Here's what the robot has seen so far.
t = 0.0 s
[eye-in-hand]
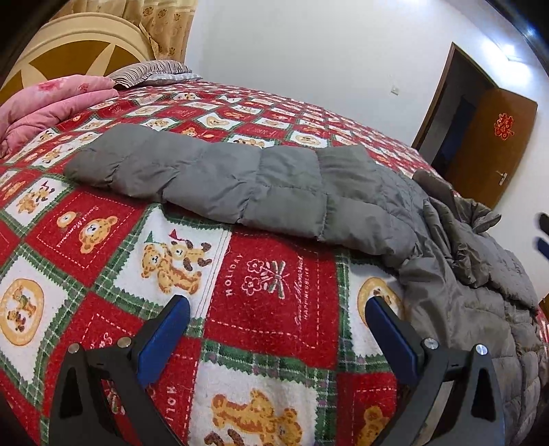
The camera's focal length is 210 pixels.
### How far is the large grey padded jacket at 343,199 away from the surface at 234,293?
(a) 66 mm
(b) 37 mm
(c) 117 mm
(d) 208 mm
c

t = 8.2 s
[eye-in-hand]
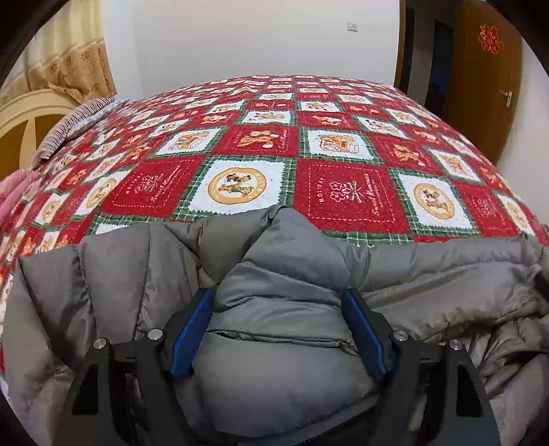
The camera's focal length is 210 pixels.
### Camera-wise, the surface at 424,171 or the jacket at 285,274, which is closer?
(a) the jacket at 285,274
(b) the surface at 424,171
a

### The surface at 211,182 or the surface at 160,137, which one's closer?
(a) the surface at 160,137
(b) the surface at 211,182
b

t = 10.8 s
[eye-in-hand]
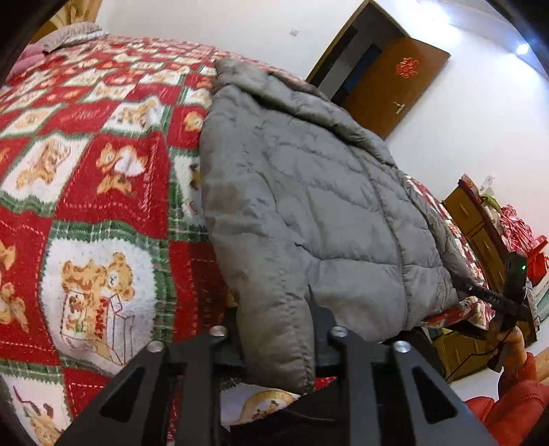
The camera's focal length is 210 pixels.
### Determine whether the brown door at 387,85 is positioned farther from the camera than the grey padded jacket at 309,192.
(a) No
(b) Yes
b

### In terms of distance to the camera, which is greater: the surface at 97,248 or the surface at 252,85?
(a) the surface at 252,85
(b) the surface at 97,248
a

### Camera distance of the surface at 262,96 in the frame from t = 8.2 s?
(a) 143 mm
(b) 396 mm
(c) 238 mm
b

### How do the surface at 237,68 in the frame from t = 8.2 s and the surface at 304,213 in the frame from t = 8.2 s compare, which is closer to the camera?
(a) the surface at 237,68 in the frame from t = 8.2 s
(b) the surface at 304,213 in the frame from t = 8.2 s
b

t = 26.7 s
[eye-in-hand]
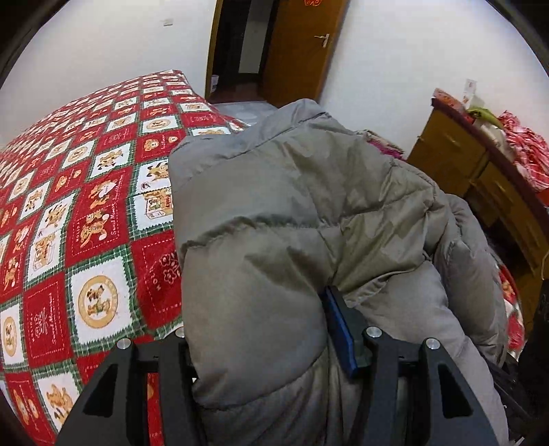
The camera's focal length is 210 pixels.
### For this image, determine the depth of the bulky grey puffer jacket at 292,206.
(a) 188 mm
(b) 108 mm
b

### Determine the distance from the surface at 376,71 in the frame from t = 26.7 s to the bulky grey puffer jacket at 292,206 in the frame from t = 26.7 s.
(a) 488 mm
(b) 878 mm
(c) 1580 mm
c

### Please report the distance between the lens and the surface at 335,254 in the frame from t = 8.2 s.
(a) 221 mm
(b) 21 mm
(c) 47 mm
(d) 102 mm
d

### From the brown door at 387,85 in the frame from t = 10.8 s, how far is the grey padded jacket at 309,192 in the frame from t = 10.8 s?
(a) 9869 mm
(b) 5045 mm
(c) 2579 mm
c

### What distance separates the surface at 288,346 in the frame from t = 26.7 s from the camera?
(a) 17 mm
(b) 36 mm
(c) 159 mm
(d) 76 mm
d

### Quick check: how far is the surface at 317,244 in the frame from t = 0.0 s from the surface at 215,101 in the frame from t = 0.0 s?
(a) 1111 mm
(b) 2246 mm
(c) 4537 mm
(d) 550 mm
d

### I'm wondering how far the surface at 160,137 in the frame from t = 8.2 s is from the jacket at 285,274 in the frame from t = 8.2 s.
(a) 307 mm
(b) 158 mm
a

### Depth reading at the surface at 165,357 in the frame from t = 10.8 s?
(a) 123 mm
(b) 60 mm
b

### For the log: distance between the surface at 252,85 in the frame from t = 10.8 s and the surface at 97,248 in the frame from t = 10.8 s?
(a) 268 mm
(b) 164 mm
a

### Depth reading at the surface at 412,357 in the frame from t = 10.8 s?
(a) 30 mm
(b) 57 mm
b

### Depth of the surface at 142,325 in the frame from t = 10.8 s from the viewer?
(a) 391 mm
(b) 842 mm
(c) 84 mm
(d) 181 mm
c

